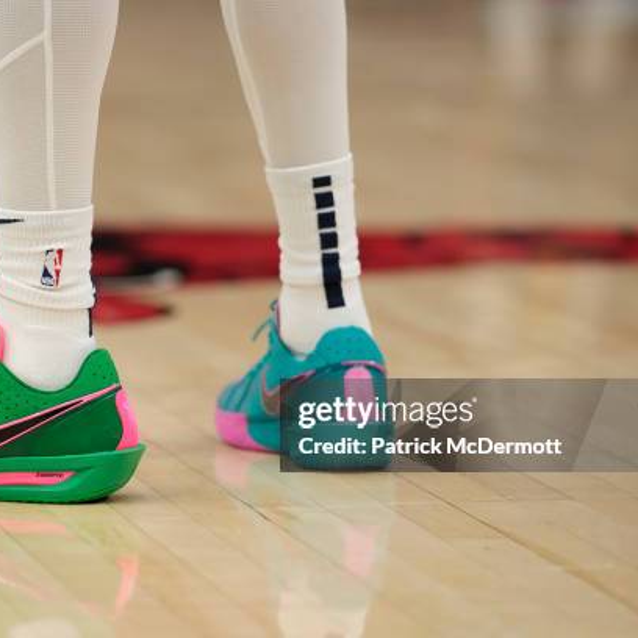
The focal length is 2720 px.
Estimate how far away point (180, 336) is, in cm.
311.1
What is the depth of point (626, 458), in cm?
252.3
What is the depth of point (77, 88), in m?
2.312
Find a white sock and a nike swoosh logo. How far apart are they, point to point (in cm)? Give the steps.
White sock: pixel (316, 252), depth ≈ 249.2 cm
Nike swoosh logo: pixel (16, 427), depth ≈ 234.2 cm
Difference in the image plane ≈ 30.7 cm
Depth difference = 249.2 − 234.2 = 15.0 cm
Total distance = √(difference in the image plane² + depth difference²) = √(30.7² + 15.0²) = 34.2 cm
